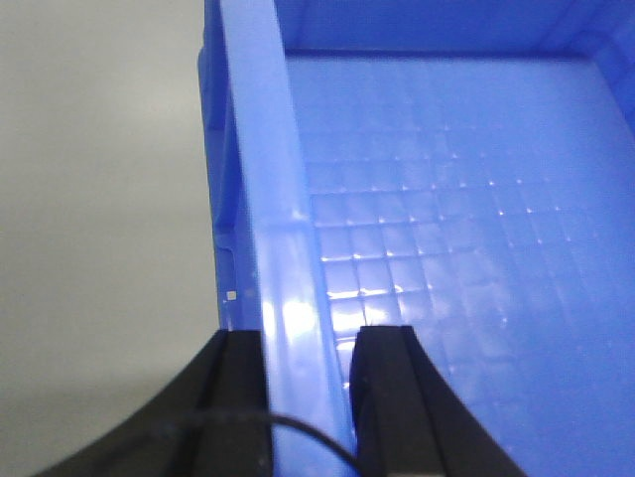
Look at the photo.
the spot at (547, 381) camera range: 27.8 cm
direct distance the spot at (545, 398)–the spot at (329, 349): 21.9 cm
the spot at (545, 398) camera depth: 27.4 cm
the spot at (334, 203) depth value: 30.1 cm
